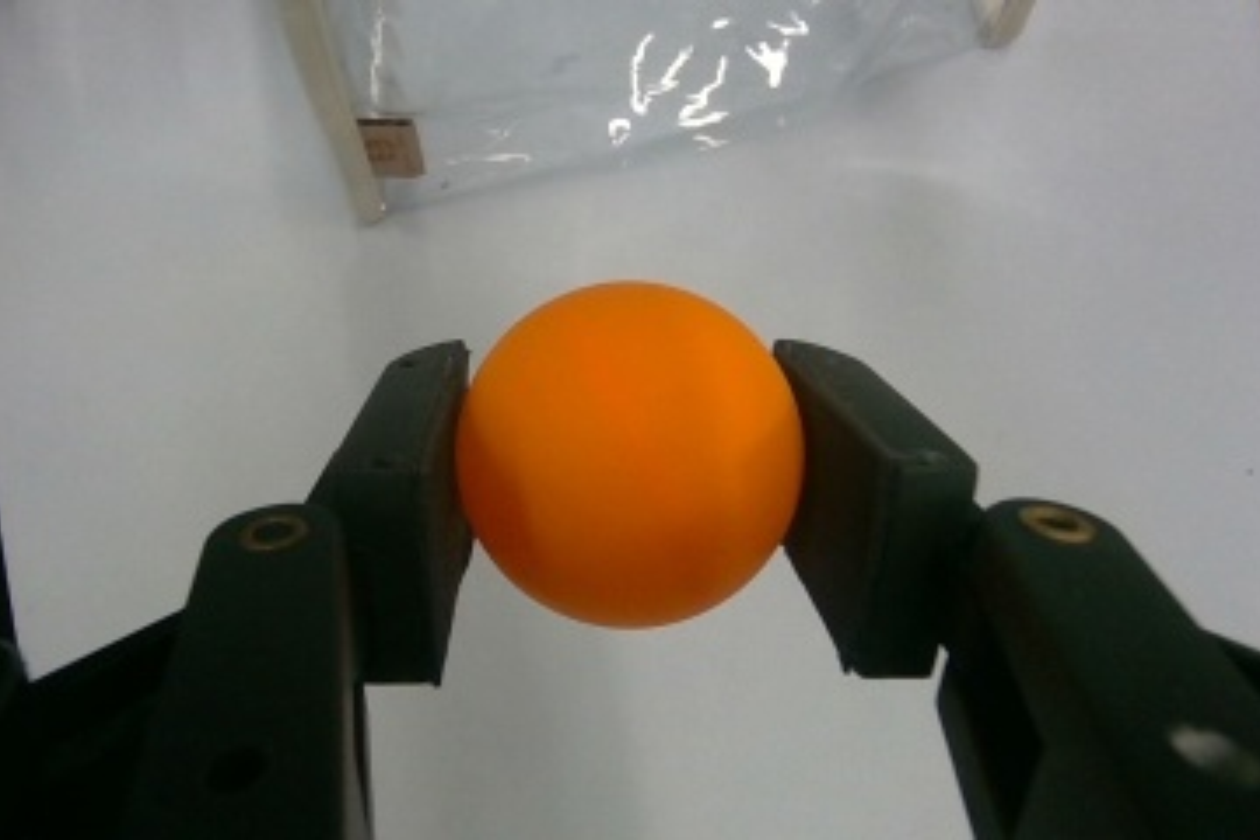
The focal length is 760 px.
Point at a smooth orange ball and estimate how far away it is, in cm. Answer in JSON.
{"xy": [631, 439], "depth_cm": 8.6}
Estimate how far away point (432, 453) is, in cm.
8.2
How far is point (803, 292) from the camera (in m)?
0.277
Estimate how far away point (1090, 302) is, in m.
0.269
